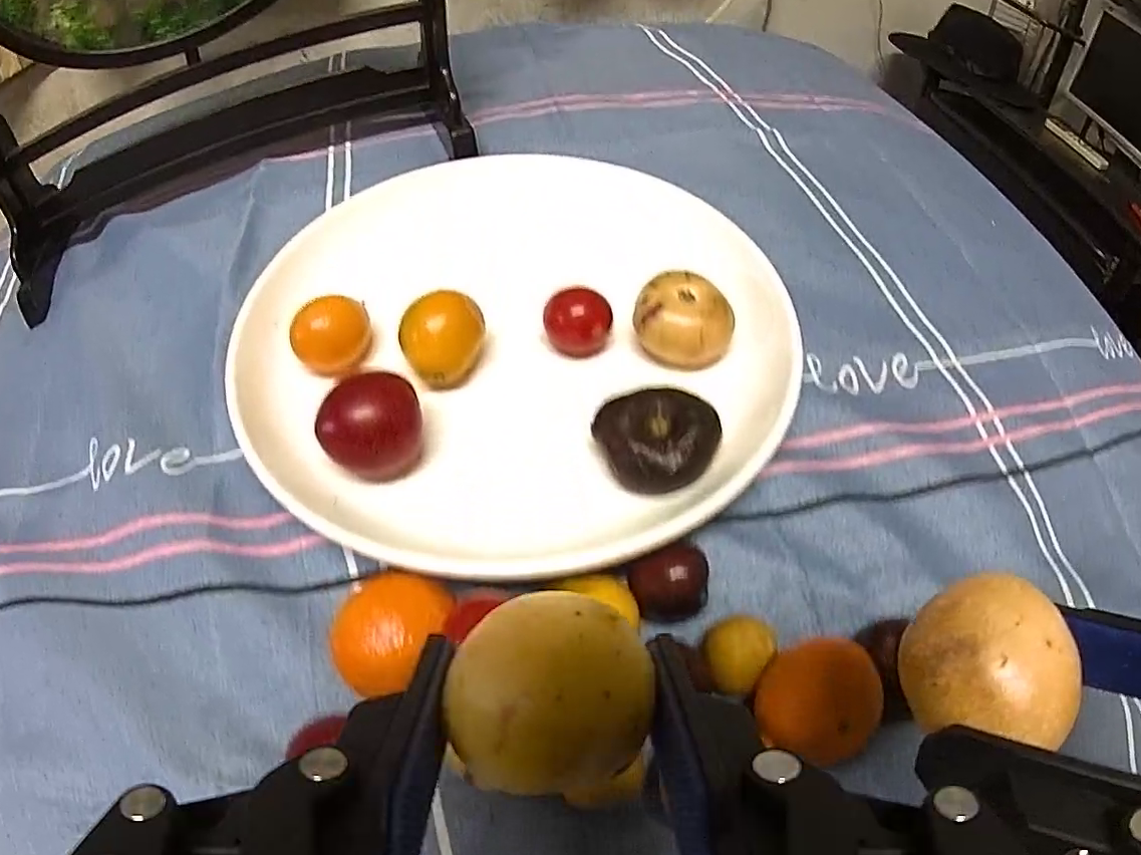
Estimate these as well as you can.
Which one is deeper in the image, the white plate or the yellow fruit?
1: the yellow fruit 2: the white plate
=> 2
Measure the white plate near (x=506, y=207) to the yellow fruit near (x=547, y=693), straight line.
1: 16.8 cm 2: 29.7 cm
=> 2
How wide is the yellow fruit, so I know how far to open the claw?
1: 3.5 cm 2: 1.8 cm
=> 1
